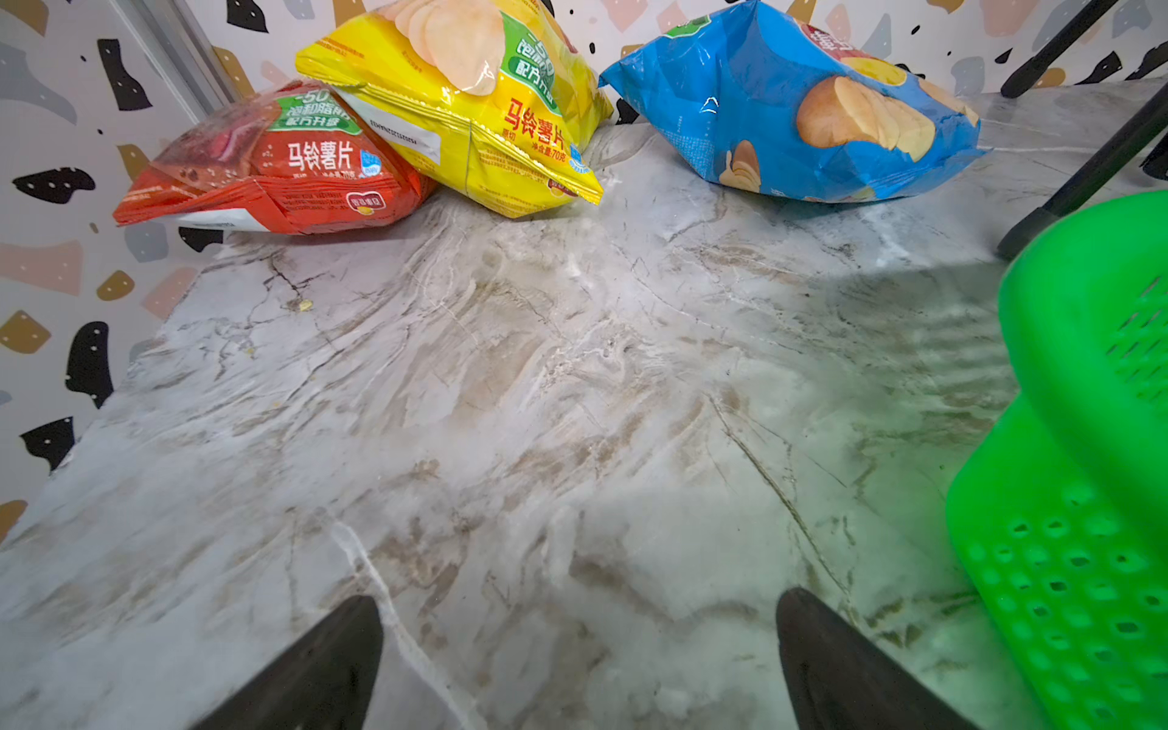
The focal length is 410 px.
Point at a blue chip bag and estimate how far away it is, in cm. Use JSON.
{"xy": [788, 115], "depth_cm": 22.1}
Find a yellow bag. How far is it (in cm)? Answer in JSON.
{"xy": [468, 79], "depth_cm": 21.5}
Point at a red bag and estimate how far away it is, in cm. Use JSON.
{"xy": [281, 165], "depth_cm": 22.4}
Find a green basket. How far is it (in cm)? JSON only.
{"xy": [1056, 510], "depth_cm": 10.7}
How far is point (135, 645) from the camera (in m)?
0.151
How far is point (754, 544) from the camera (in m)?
0.159
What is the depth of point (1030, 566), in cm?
11.8
